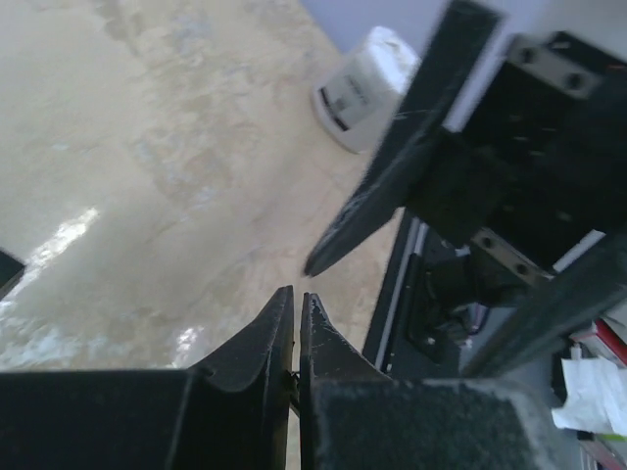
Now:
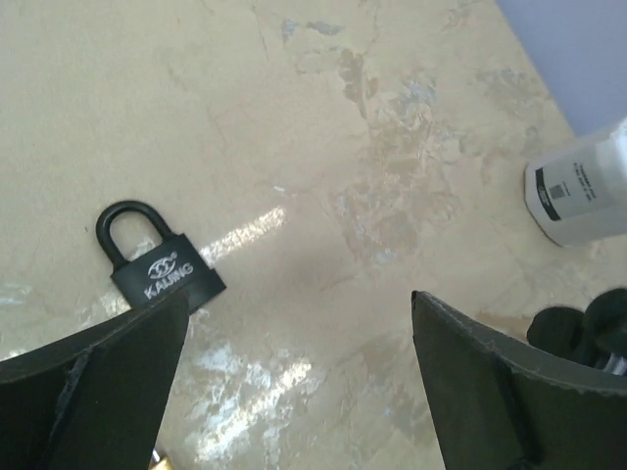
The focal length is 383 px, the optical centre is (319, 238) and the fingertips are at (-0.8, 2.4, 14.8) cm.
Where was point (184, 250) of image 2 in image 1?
out of view
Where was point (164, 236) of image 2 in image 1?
out of view
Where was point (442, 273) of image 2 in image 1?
[263, 199]
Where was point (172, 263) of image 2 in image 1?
out of view
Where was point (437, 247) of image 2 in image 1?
[252, 175]
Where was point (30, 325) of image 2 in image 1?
out of view
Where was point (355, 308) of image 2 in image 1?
[189, 252]
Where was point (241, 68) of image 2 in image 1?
out of view
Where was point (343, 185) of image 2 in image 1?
[137, 132]
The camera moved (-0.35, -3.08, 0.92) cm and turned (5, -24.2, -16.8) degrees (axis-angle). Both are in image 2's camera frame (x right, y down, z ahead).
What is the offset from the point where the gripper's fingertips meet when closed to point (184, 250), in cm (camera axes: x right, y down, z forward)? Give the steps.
Match in image 1: out of view, so can't triangulate
Estimated depth: about 24.8 cm
Right of the camera = (x - centre x) * depth / focal length = (184 - 319) * 24.8 / 383 = -8.7 cm
Down from the camera = (y - centre y) * depth / focal length = (250 - 238) * 24.8 / 383 = 0.8 cm
From the fingertips = (right, down, depth) - fingertips = (-8.7, 0.8, 24.8) - (-0.8, 2.4, 14.8) = (-7.9, -1.6, 10.0) cm
Is that point where the fingertips would close? no
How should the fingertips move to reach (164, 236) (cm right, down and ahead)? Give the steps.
Match in image 1: out of view, so can't triangulate
Estimated depth: about 25.6 cm
Right of the camera = (x - centre x) * depth / focal length = (164 - 319) * 25.6 / 383 = -10.4 cm
Down from the camera = (y - centre y) * depth / focal length = (236 - 238) * 25.6 / 383 = -0.1 cm
From the fingertips = (right, down, depth) - fingertips = (-10.4, -0.1, 25.6) - (-0.8, 2.4, 14.8) = (-9.6, -2.5, 10.8) cm
Is that point where the fingertips would close? no
